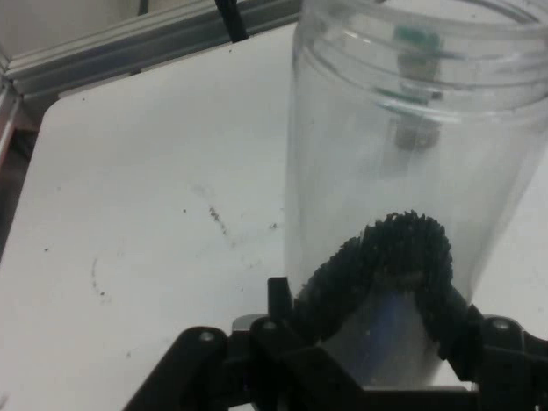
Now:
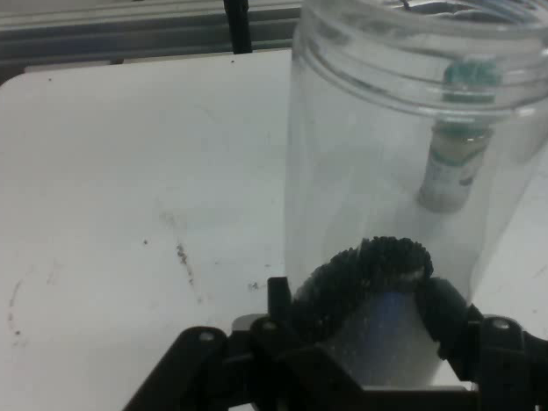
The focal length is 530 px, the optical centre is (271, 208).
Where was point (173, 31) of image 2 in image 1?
[177, 34]
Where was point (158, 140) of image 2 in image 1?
[180, 130]
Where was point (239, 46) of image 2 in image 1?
[235, 36]
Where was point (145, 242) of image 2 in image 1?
[184, 211]
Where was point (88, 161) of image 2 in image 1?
[128, 158]
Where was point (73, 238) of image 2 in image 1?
[129, 219]
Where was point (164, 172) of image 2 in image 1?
[189, 154]
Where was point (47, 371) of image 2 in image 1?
[131, 315]
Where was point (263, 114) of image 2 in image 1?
[262, 91]
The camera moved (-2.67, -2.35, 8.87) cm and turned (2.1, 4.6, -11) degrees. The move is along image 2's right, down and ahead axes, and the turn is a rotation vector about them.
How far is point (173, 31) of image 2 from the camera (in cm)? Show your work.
Same point in image 1: (177, 34)
Lens distortion: small
With the camera's turn undone = (177, 34) rotated by (-2.1, -4.6, 11) degrees = (168, 34)
Disparity in x = 168 - 173 = -5 px, too small to triangulate
Depth ≈ 74.6 cm
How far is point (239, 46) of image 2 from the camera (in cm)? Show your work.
Same point in image 1: (235, 36)
Lens distortion: small
With the camera's turn undone = (235, 36) rotated by (-2.1, -4.6, 11) degrees = (224, 48)
Disparity in x = 224 - 239 = -15 px
Pixels from centre = 224 - 271 = -47 px
Depth = (focal length × move right - pixels from centre × move ahead) / disparity = (530 × (-2.67) - (-47) × 8.87) / (-15) = (-1415.1 - (-416.89)) / (-15) = -998.21 / (-15) = 66.5 cm
